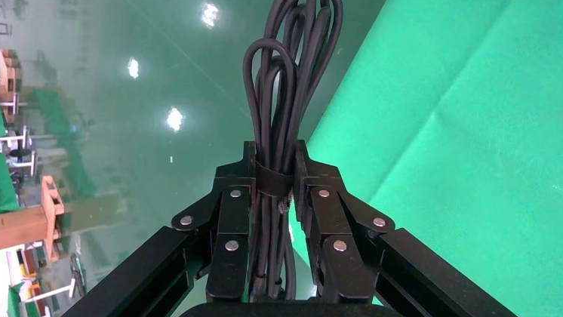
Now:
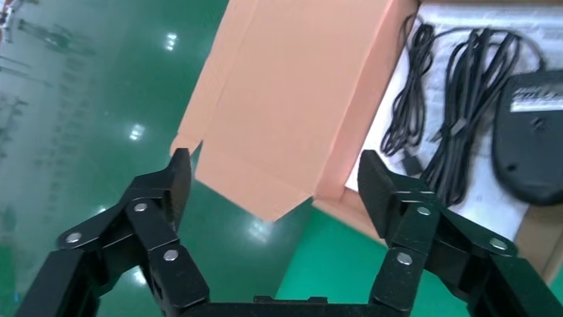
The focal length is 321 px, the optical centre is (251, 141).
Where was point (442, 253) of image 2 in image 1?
on the gripper
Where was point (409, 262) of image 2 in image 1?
on the gripper
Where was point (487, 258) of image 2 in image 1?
on the gripper
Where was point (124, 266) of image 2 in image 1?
on the gripper
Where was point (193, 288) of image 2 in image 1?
on the gripper
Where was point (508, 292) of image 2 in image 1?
on the gripper
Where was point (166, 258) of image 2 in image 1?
on the gripper
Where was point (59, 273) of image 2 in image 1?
on the gripper
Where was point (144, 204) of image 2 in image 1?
on the gripper
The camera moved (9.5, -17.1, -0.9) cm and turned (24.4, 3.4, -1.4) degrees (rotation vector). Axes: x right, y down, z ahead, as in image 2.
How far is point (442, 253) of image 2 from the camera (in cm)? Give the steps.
Same point in image 1: it moves with the camera, so can't triangulate
Estimated depth ≈ 10.8 cm
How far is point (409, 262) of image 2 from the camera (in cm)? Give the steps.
Same point in image 1: it moves with the camera, so can't triangulate
Estimated depth ≈ 8.8 cm
